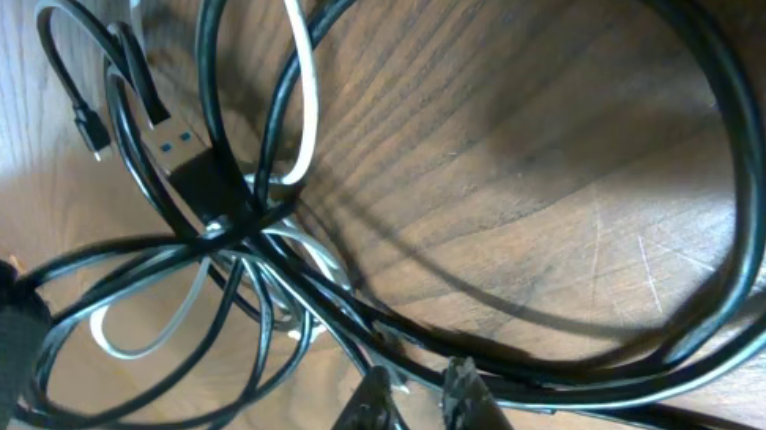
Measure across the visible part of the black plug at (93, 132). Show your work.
Physical size ≈ 2.3 cm
Edge pixels: (80, 105), (103, 151)
Size in pixels = √((103 − 80)² + (151 − 105)²) = 51 px
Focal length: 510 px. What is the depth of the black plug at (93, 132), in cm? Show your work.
Distance = focal length × physical size ÷ size in pixels = 510 × 2.3 ÷ 51 = 23.0 cm
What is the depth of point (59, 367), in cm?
86.4
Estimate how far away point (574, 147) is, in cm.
9.5
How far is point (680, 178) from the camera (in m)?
0.09
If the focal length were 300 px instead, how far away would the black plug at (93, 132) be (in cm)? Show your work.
Distance = focal length × physical size ÷ size in pixels = 300 × 2.3 ÷ 51 = 13.5 cm
